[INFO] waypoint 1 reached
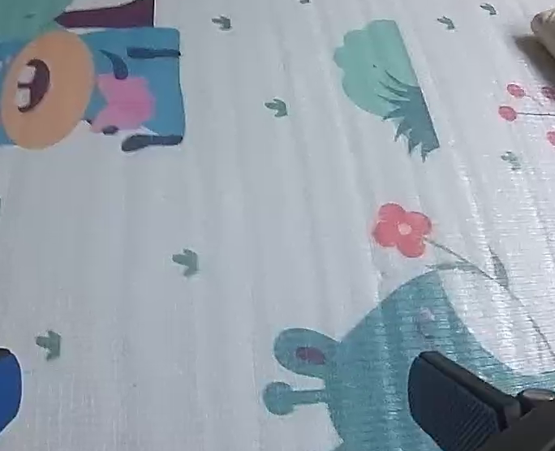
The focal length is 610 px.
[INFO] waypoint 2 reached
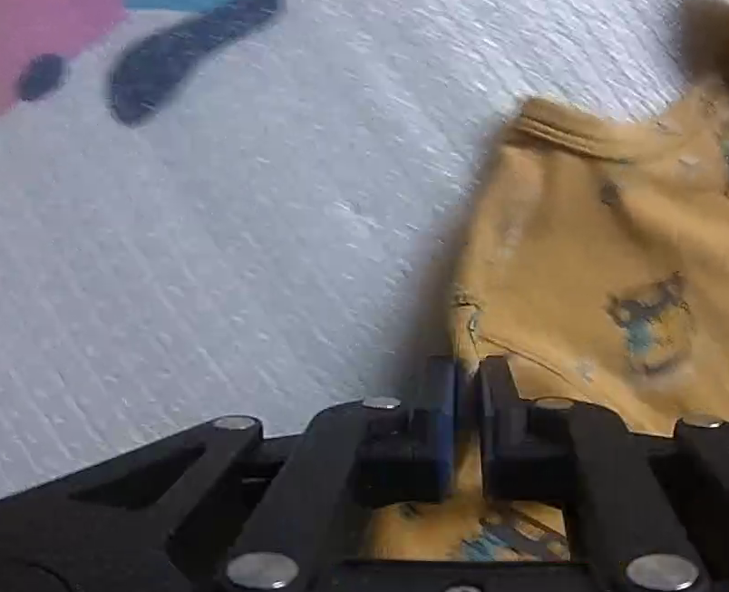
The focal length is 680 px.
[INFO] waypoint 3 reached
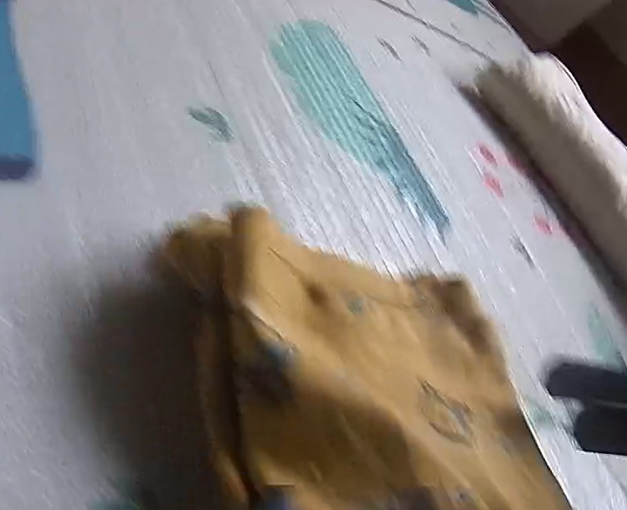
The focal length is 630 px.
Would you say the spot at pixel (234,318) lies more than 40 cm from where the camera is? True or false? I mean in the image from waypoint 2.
false

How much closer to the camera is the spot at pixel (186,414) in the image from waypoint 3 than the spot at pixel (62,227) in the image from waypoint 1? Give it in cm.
30.2 cm

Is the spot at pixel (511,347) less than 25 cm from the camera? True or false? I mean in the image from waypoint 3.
false

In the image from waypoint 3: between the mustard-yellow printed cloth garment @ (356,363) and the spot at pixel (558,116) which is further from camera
the spot at pixel (558,116)

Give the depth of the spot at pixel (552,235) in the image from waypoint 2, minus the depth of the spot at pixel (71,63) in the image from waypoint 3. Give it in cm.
-8.2 cm

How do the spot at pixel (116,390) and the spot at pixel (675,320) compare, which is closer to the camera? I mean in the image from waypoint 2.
the spot at pixel (116,390)

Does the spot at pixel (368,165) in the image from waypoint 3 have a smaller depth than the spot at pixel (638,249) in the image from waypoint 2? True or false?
false

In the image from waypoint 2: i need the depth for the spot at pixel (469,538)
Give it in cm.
15.4 cm

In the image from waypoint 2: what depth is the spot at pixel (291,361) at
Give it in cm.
16.8 cm

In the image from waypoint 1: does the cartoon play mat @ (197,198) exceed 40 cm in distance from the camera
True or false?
true

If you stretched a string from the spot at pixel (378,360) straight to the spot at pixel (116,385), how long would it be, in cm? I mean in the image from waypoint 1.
20.8 cm

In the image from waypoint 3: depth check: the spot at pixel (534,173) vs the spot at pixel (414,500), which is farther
the spot at pixel (534,173)

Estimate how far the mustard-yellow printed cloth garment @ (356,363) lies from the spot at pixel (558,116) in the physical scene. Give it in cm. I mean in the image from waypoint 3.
48.7 cm

